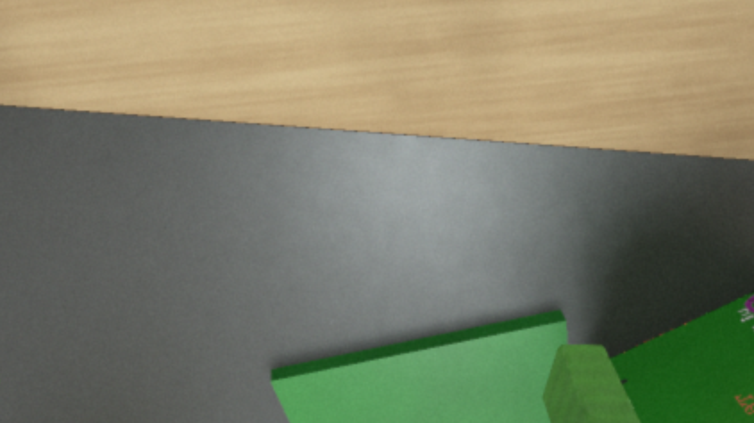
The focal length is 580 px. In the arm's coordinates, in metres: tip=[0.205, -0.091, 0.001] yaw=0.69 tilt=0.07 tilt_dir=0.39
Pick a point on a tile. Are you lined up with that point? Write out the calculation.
Tile: pixel (429, 418)
Going straight down, the gripper lands at: (280, 190)
Gap right in the picture ≈ 0.042 m
Gap up in the picture ≈ -0.078 m
Picture right, in the arm's axes = (cos(yaw), sin(yaw)) = (cos(0.69), sin(0.69)) = (0.771, 0.637)
Picture up, in the arm's axes = (-sin(yaw), cos(yaw)) = (-0.637, 0.771)
Move = gap right * picture right + gap up * picture up = 0.042 * (0.771, 0.637) + (-0.078) * (-0.637, 0.771) = (0.082, -0.033) m
Target = tip + move = (0.205, -0.091) + (0.082, -0.033) = (0.287, -0.124) m
Length of the move = sqrt(0.082^2 + (-0.033)^2) = 0.088 m
Lined up (within 0.02 m)? 0.088 >= 0.02, so no
